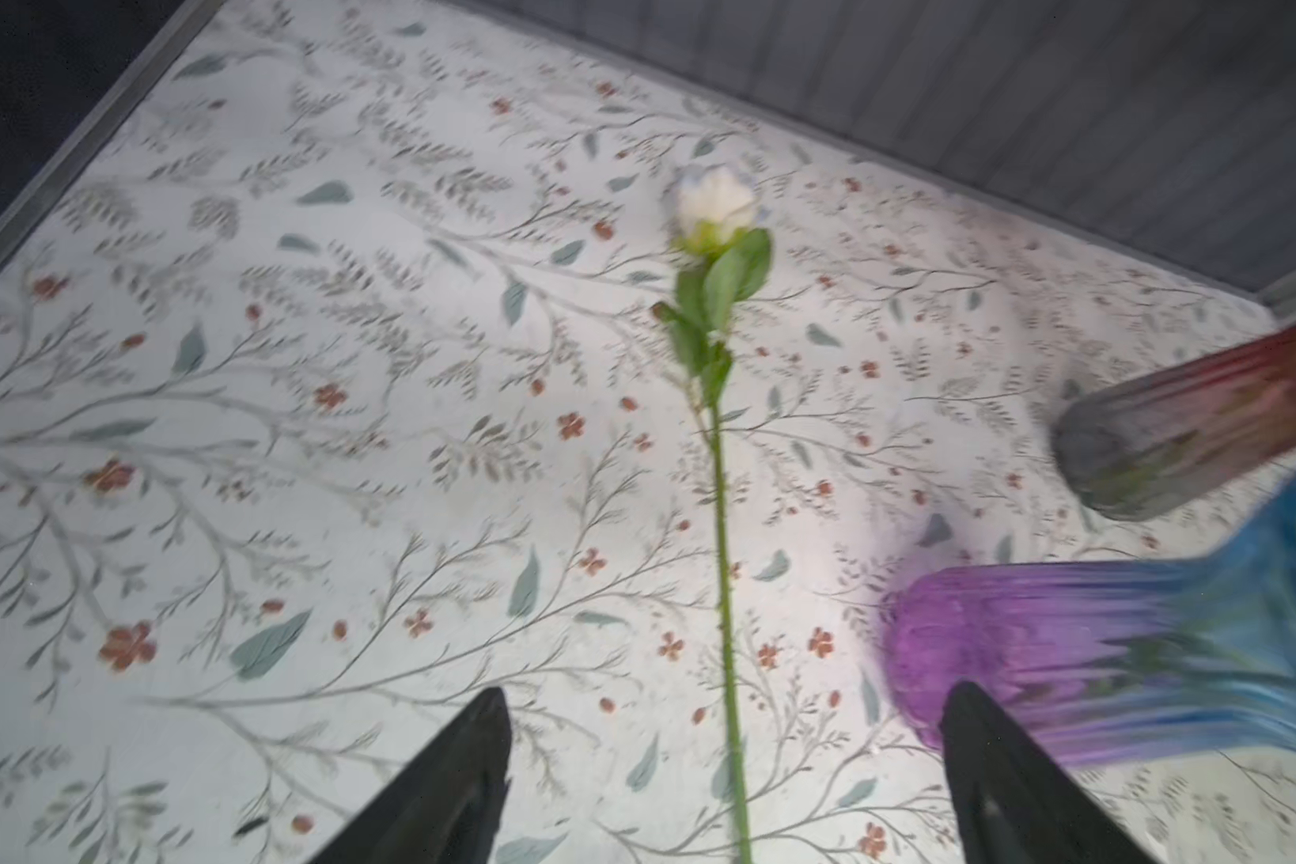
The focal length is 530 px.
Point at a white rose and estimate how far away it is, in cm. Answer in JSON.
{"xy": [713, 197], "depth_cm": 37.4}
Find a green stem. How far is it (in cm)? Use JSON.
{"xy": [723, 562], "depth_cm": 32.5}
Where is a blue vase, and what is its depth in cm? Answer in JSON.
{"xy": [1134, 658], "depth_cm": 20.6}
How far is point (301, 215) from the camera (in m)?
0.329
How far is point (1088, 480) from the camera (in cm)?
42.4
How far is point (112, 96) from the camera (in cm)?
35.7
